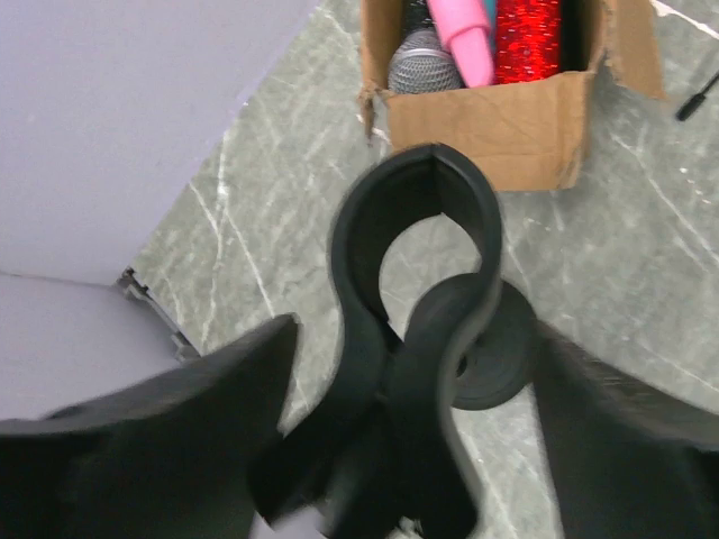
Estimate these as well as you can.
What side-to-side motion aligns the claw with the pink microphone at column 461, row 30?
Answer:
Right: 2.2 cm
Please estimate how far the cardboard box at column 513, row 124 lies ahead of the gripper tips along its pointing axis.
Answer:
16.8 cm
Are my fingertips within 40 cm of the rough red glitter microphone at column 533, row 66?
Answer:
Yes
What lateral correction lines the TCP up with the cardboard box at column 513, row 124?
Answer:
Right: 5.3 cm
